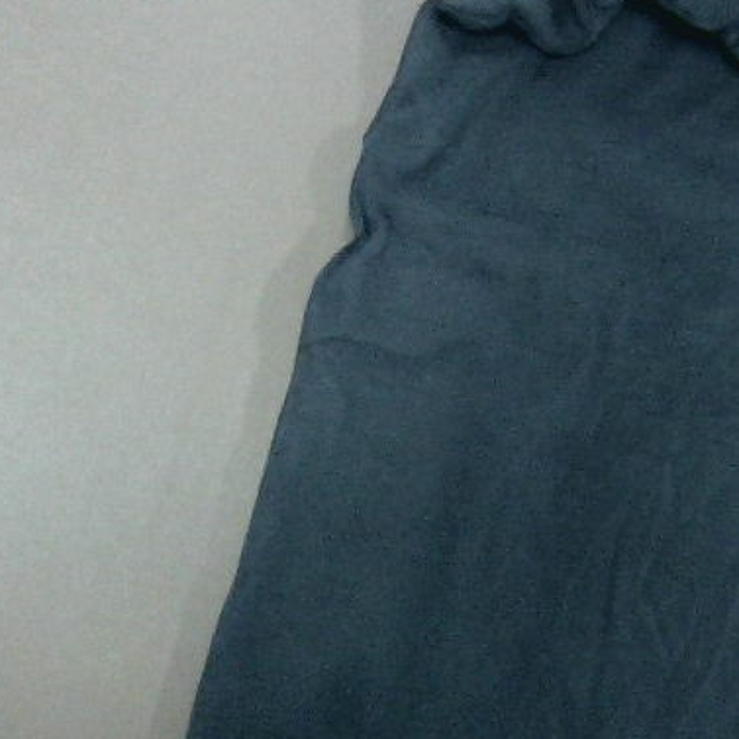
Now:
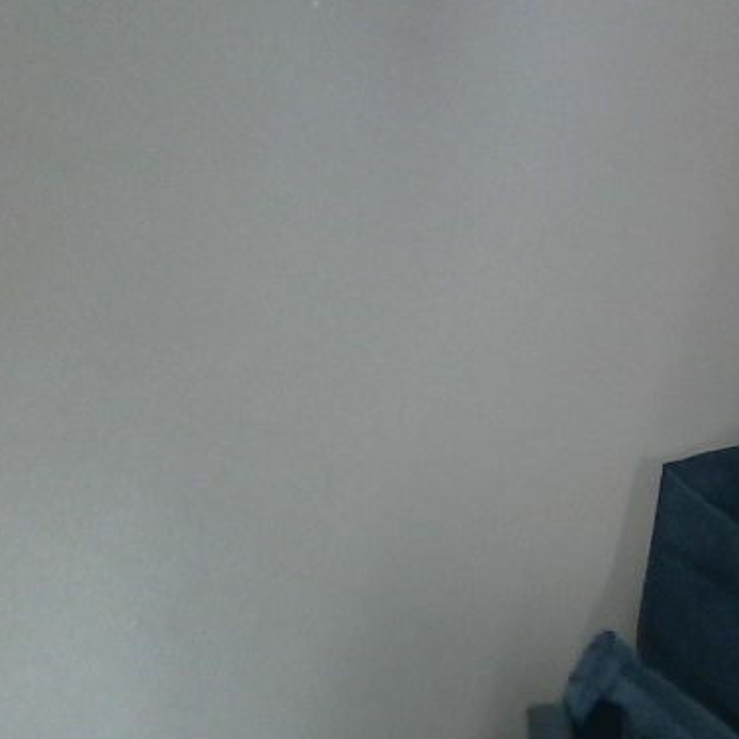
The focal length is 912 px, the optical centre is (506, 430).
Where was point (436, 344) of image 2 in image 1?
out of view
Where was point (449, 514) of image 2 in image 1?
out of view
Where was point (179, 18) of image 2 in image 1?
out of view
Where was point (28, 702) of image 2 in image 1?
out of view
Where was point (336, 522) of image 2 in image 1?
out of view
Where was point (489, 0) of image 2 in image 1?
out of view
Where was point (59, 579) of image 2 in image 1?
out of view
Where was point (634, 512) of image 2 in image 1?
out of view
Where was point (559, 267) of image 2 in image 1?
out of view
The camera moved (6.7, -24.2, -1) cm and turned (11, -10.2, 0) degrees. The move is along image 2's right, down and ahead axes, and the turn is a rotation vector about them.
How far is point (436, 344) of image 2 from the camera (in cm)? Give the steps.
Same point in image 1: out of view, so can't triangulate
Depth ~ 32.2 cm
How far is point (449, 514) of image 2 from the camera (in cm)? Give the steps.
Same point in image 1: out of view, so can't triangulate
Depth ~ 30.5 cm
